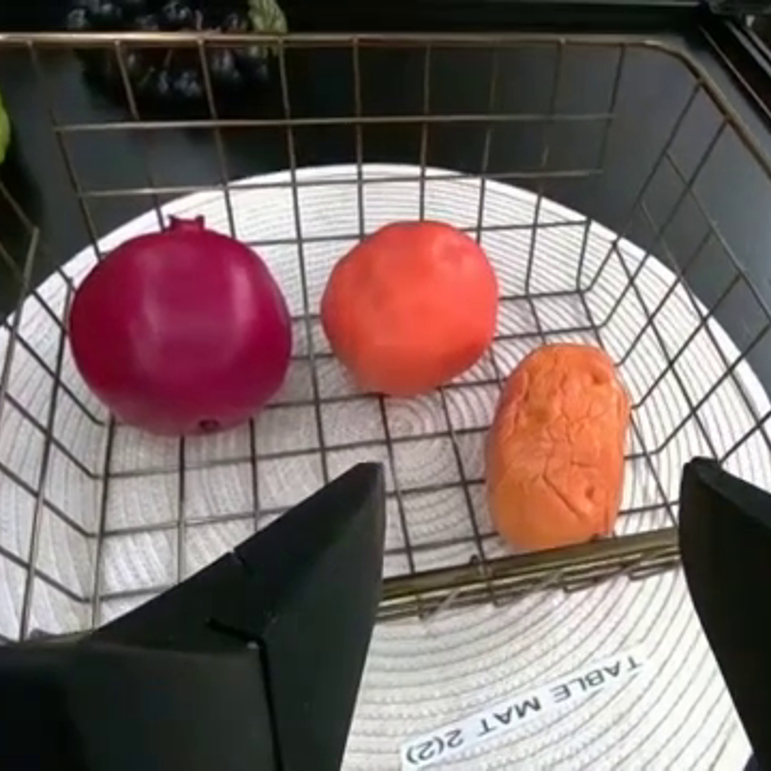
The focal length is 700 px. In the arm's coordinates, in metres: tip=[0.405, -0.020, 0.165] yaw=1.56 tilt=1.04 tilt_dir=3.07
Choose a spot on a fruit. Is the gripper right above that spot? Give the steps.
Fruit: pixel (178, 320)
Spot straight below the gripper: (462, 738)
Gap right in the picture ~ -0.110 m
Gap up in the picture ~ 0.117 m
Picture right, in the arm's axes = (cos(yaw), sin(yaw)) = (cos(1.56), sin(1.56)) = (0.011, 1.000)
Picture up, in the arm's axes = (-sin(yaw), cos(yaw)) = (-1.000, 0.011)
Move = gap right * picture right + gap up * picture up = -0.110 * (0.011, 1.000) + 0.117 * (-1.000, 0.011) = (-0.118, -0.109) m
Goal = tip + move = (0.405, -0.020) + (-0.118, -0.109) = (0.287, -0.129) m
Length of the move = sqrt((-0.118)**2 + (-0.109)**2) = 0.161 m
Lined up (within 0.02 m)? 0.161 >= 0.02, so no
